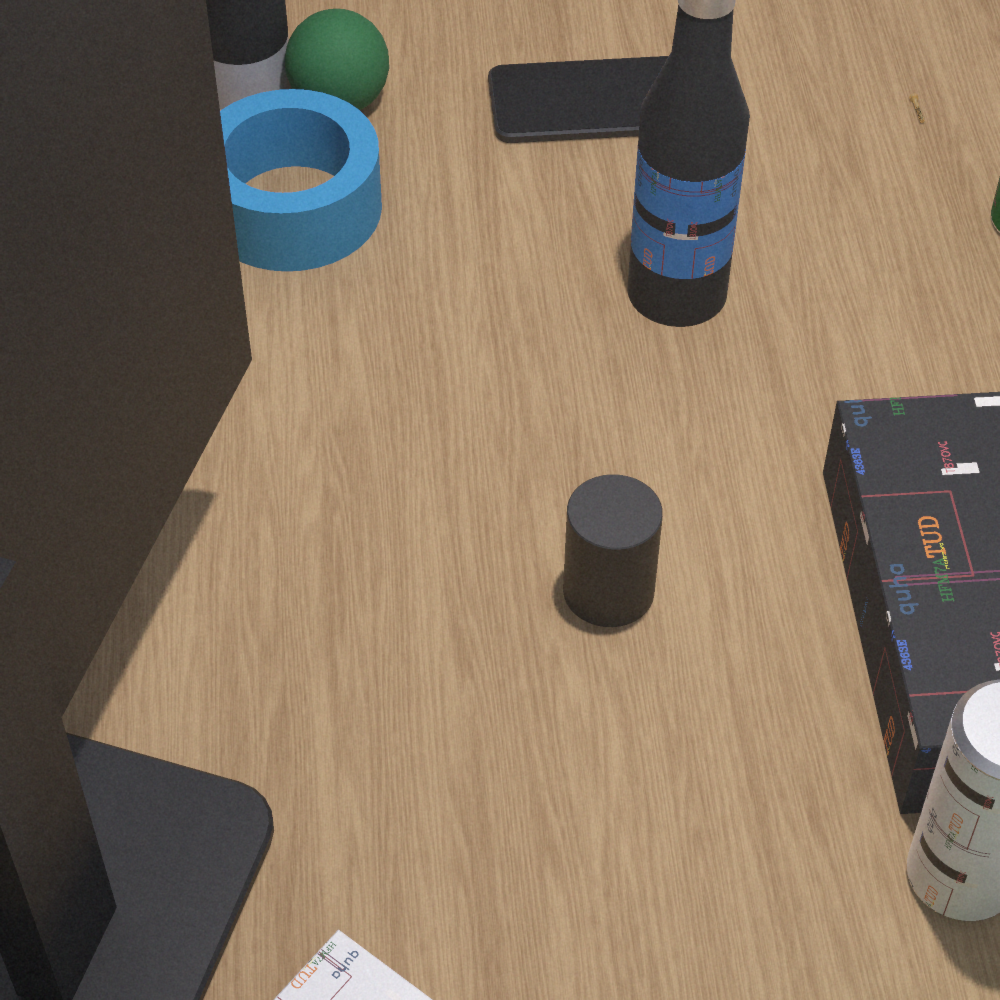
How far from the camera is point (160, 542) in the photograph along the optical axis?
44.60 inches

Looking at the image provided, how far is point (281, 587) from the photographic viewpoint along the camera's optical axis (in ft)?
3.66

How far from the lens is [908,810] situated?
3.366ft

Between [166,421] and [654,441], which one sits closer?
[166,421]

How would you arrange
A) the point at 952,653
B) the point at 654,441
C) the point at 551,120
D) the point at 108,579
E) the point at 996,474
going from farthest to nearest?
the point at 551,120 → the point at 654,441 → the point at 996,474 → the point at 952,653 → the point at 108,579

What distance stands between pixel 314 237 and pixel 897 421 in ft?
1.21

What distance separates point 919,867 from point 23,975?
1.362 ft

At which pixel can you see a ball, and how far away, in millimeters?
(338, 57), 1301 millimeters

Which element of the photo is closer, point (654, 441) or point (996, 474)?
point (996, 474)

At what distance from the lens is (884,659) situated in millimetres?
1042

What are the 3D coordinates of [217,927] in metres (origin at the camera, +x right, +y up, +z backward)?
(-0.132, -0.200, -0.978)

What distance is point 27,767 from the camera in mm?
834

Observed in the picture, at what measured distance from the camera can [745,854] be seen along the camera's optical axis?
3.329ft

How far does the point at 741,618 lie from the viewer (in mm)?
1103

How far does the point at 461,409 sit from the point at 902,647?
0.31 metres

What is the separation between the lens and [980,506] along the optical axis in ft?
3.52

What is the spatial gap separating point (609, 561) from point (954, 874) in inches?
9.00

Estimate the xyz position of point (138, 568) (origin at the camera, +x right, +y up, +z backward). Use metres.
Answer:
(-0.169, -0.032, -0.979)
